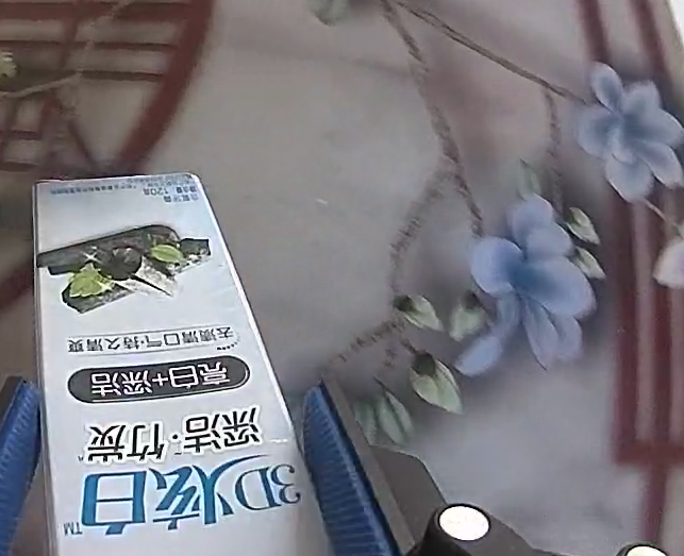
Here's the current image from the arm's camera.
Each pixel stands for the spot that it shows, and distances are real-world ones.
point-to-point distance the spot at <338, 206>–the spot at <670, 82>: 0.182 m
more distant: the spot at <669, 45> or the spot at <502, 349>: the spot at <669, 45>
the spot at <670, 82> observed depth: 0.282 m
